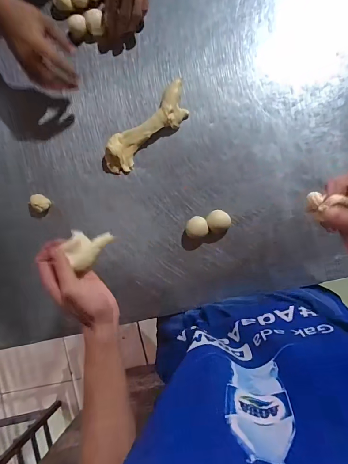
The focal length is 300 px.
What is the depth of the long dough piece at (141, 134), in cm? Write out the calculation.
Opposite edges: (105, 161), (181, 92)
Physical size ≈ 19.9 cm
Apparent size = √((181 − 105)² + (161 − 92)²) = 103 px
Distance from the camera = focal length × physical size / apparent size = 300 × 19.9 / 103 = 58.0 cm
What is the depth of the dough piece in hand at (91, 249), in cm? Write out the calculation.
Opposite edges: (108, 232), (75, 272)
Physical size ≈ 7.4 cm
Apparent size = √((108 − 75)² + (272 − 232)²) = 52 px
Distance from the camera = focal length × physical size / apparent size = 300 × 7.4 / 52 = 42.7 cm
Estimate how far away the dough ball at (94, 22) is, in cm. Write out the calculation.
Opposite edges: (92, 8), (95, 36)
Physical size ≈ 5.6 cm
Apparent size = √((95 − 92)² + (36 − 8)²) = 28 px
Distance from the camera = focal length × physical size / apparent size = 300 × 5.6 / 28 = 60.0 cm
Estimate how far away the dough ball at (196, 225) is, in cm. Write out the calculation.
Opposite edges: (184, 229), (208, 229)
Physical size ≈ 4.5 cm
Apparent size = 208 − 184 = 24 px
Distance from the camera = focal length × physical size / apparent size = 300 × 4.5 / 24 = 56.2 cm
